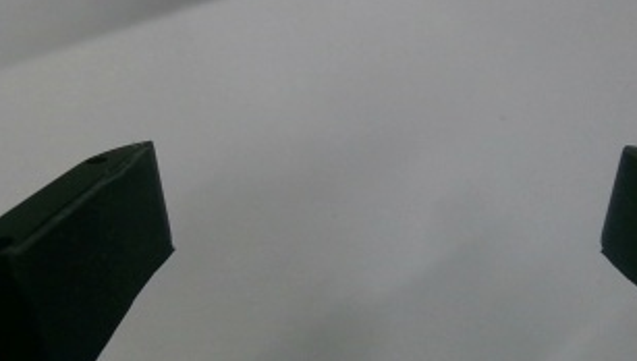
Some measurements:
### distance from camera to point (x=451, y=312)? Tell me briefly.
The range from the camera to point (x=451, y=312) is 14.5 cm.

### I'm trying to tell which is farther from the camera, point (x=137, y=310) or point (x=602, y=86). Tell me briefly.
As for point (x=137, y=310) and point (x=602, y=86), the farther away is point (x=602, y=86).

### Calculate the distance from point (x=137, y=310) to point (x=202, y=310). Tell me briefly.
The direct distance between point (x=137, y=310) and point (x=202, y=310) works out to 2.1 cm.

